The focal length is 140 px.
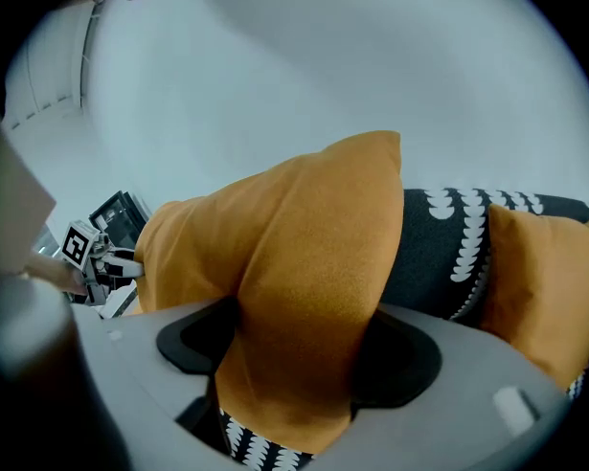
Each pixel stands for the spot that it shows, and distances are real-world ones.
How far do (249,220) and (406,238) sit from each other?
0.759 feet

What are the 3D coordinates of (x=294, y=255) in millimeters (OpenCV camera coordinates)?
(0, 9, 64)

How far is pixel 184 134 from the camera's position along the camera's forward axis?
0.32 m

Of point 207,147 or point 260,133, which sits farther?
point 207,147

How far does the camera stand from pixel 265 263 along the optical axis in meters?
0.07

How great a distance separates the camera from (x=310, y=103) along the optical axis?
197mm

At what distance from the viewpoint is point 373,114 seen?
0.568 feet

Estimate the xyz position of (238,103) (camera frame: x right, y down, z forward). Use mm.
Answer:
(-117, -277, 231)

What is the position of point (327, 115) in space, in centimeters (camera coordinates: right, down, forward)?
(5.5, -20.5, 20.2)

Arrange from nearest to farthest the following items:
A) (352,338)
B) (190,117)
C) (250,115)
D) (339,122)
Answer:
(352,338)
(339,122)
(250,115)
(190,117)

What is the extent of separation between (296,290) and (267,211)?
43mm

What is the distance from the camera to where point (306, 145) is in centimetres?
24.8

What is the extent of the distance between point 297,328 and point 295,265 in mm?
28

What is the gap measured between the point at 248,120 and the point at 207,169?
0.21 metres

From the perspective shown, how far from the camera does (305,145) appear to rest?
249mm

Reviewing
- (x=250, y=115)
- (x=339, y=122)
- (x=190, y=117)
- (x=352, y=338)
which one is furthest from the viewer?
(x=190, y=117)

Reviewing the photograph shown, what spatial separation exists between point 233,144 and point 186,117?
7.77 inches

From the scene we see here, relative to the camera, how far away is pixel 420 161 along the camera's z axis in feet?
0.60

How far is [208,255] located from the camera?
0.09 m

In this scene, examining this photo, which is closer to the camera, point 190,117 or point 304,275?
point 304,275

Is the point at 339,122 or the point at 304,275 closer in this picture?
the point at 304,275

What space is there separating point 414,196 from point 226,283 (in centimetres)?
28.3

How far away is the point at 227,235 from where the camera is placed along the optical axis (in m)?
0.08
